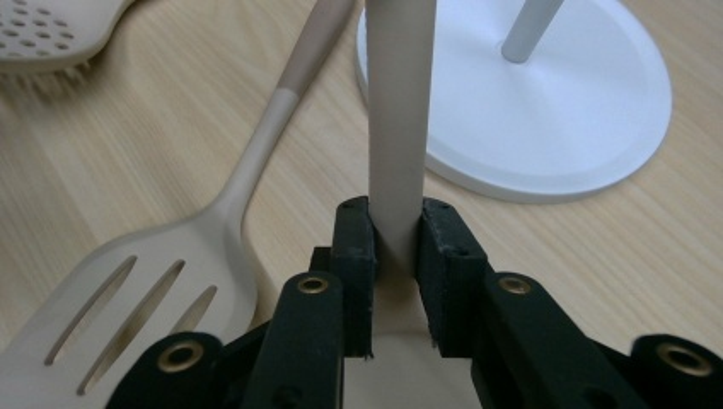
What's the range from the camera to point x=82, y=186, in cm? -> approx. 19.6cm
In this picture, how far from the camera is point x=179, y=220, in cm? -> approx. 18.5cm
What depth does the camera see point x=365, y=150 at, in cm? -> approx. 21.9cm
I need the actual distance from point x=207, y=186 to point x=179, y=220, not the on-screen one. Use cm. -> approx. 2.6cm
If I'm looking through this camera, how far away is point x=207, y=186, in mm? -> approx. 203mm
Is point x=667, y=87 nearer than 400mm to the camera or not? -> yes
